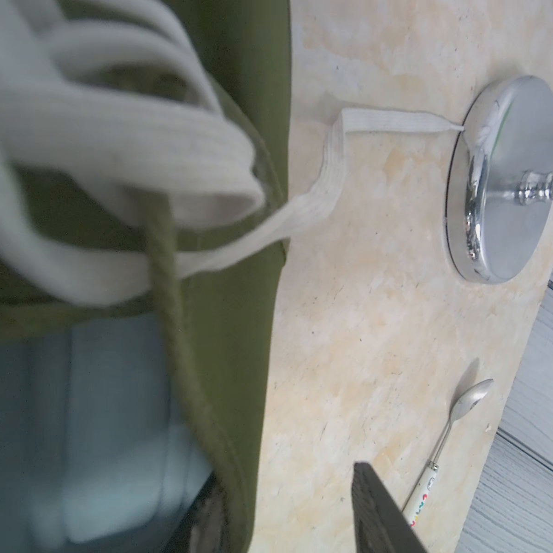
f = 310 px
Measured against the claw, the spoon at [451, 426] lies right.
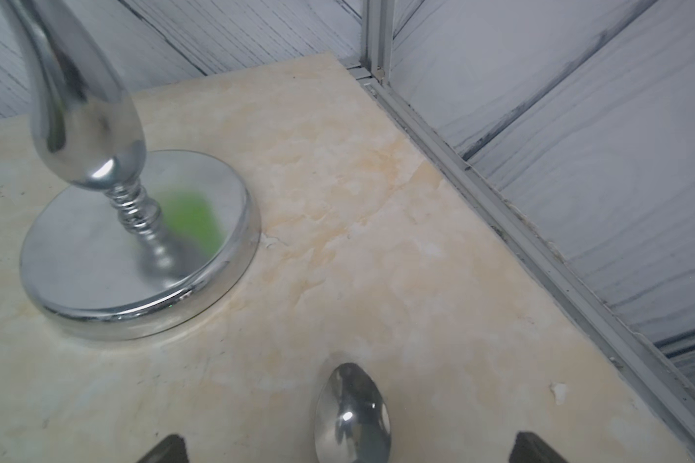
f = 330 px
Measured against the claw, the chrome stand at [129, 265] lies left.
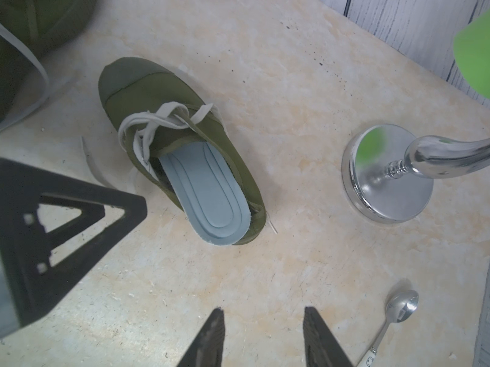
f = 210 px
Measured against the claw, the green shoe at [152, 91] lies left.
